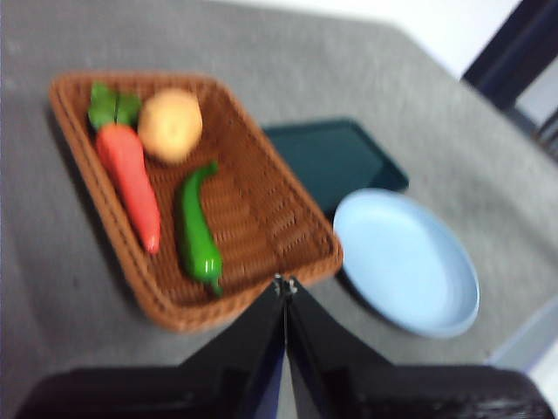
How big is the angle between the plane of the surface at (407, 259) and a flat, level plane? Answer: 0°
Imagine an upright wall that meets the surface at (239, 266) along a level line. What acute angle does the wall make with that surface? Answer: 87°
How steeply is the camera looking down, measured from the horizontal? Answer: 44°
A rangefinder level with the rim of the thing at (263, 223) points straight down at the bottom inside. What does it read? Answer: 6.0 cm
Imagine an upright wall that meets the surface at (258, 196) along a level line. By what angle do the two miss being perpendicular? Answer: 65°
